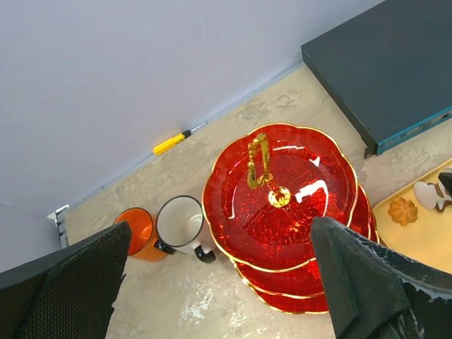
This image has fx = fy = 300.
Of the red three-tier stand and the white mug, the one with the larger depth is the white mug.
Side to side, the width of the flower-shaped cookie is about 0.044 m.
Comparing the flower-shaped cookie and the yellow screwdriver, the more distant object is the yellow screwdriver.
